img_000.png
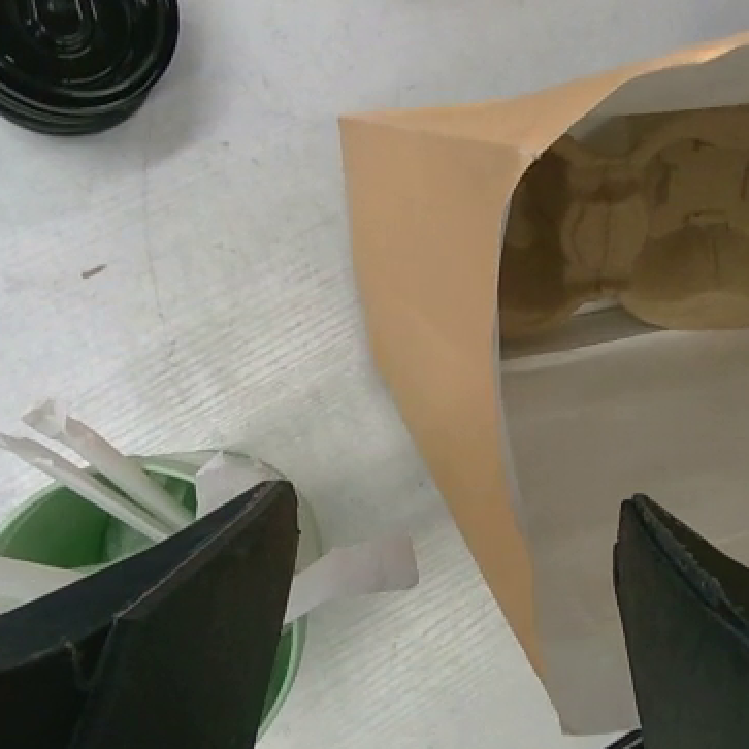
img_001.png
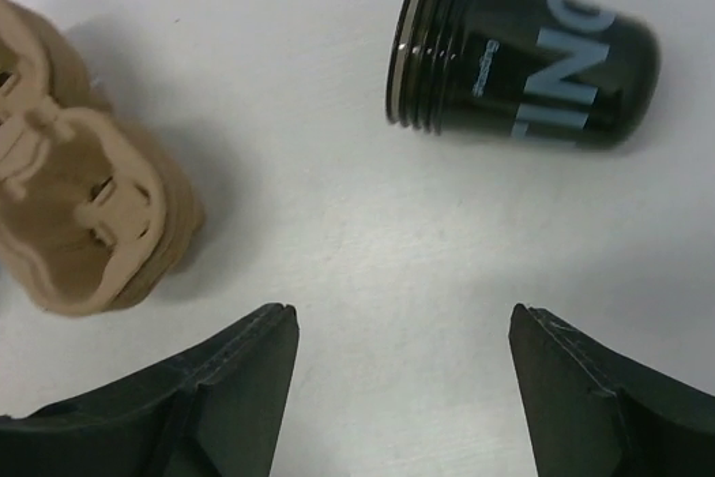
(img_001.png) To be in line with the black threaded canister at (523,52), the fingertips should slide 6 cm to the right.
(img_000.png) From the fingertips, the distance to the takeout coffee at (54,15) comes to 31 cm.
